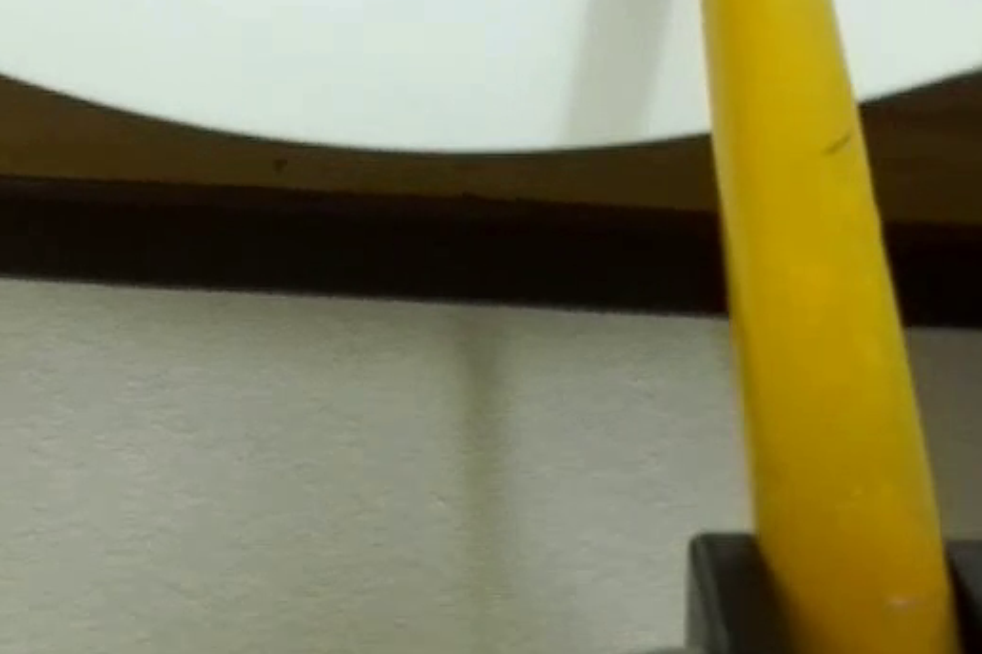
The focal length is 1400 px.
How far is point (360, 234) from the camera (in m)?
0.877
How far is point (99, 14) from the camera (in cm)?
38.9
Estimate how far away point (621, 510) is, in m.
0.714
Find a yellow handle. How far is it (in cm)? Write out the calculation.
Pixel: (830, 413)
Endpoints: (740, 373), (903, 342)
Size in the image = sqrt((903 - 740)^2 + (373 - 342)^2) = 166 px
Physical size ≈ 1.9 cm
Distance = focal length * physical size / size in the image = 1400 * 1.9 / 166 = 16.0 cm
